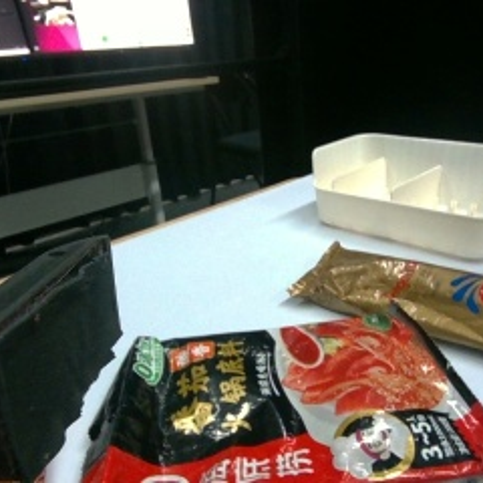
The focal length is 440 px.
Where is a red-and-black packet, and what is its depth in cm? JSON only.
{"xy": [306, 413], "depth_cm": 24.4}
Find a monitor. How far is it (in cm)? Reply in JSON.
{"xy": [25, 25], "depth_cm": 142.4}
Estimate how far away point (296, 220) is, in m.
0.58
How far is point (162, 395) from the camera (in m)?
0.27
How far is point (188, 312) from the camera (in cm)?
39.1
